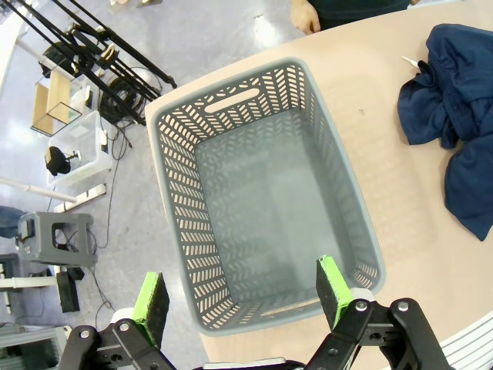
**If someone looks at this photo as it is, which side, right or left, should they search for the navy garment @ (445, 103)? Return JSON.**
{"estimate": "right"}

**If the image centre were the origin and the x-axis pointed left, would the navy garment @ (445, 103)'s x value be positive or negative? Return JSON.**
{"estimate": "negative"}

